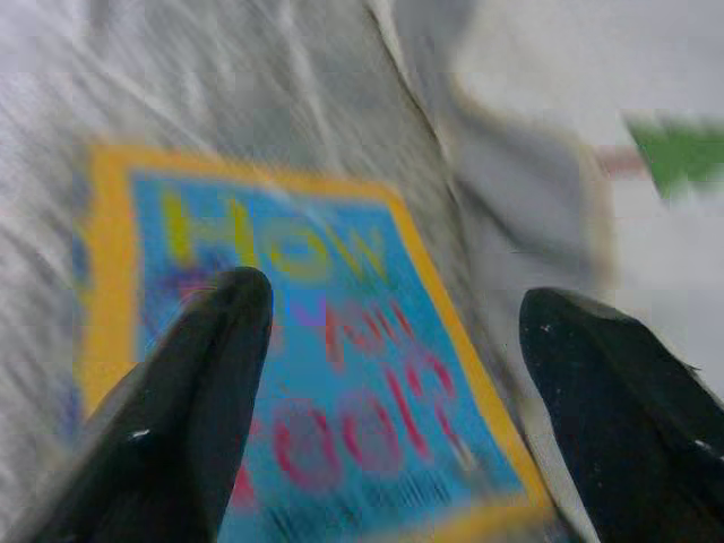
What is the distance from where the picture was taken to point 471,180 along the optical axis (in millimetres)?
281

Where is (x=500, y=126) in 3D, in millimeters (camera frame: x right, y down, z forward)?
(73, -79, 252)

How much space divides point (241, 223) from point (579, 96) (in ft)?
0.564

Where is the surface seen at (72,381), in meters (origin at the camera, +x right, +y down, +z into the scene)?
(-0.093, 0.036, 0.145)

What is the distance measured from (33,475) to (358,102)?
11.71 inches

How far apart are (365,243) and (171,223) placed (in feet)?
0.311

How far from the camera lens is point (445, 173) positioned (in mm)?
328

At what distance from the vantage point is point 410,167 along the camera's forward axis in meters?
0.315

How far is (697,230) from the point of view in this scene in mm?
170

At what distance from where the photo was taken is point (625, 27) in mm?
225

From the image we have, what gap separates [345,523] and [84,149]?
191mm

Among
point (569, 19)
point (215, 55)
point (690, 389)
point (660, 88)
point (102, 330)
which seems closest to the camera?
point (690, 389)

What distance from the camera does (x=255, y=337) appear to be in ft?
0.296

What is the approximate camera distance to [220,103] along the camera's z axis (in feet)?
0.891

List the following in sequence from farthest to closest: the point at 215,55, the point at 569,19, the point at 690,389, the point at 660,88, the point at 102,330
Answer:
the point at 215,55, the point at 569,19, the point at 660,88, the point at 102,330, the point at 690,389

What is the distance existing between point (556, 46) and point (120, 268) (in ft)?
0.776

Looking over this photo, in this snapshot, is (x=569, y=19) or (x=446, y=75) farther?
(x=446, y=75)

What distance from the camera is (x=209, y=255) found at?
0.635 feet

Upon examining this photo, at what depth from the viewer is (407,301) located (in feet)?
0.746

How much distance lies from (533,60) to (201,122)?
184mm

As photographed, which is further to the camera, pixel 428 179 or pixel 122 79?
pixel 428 179

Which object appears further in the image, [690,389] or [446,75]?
[446,75]

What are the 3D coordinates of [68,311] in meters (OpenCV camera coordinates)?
(-0.103, 0.015, 0.158)
